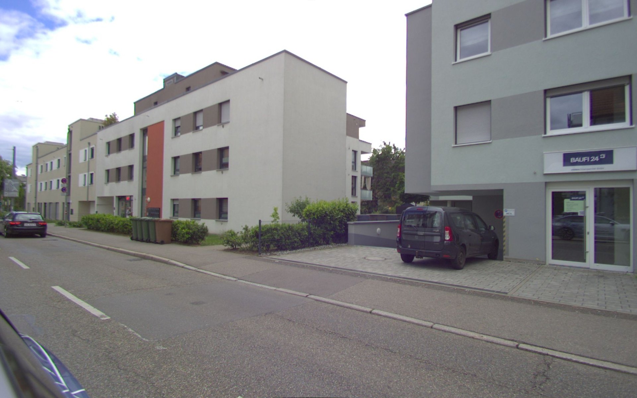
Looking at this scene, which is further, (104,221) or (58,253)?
(104,221)

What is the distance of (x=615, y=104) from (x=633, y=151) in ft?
14.3

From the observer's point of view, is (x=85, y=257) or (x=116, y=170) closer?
(x=85, y=257)

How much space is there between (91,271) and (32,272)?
4.10ft

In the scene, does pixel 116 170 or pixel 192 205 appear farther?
pixel 116 170

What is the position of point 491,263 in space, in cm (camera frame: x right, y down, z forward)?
(524, 186, 973)

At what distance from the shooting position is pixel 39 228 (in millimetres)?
17360

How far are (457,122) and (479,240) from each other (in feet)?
12.9

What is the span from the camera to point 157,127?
86.6ft

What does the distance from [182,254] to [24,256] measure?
5.13m

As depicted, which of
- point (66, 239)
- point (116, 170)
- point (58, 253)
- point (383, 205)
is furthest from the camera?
point (383, 205)

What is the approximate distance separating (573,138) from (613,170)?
1208 millimetres

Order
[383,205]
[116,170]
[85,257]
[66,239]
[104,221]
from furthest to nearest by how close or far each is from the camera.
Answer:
[383,205] > [116,170] > [104,221] > [66,239] > [85,257]

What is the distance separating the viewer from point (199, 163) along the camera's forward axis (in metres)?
23.3

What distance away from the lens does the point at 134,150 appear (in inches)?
1153

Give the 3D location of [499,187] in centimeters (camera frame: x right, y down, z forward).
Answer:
(576, -33, 1027)

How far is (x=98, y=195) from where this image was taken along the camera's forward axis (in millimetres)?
35104

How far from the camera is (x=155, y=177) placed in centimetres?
2638

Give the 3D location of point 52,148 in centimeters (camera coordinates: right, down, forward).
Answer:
(-4569, -844, 5796)

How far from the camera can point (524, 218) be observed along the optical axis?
386 inches

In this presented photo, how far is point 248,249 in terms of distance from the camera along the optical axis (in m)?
11.6

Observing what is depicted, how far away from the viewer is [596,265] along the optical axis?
29.2ft

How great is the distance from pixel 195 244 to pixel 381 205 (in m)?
31.0
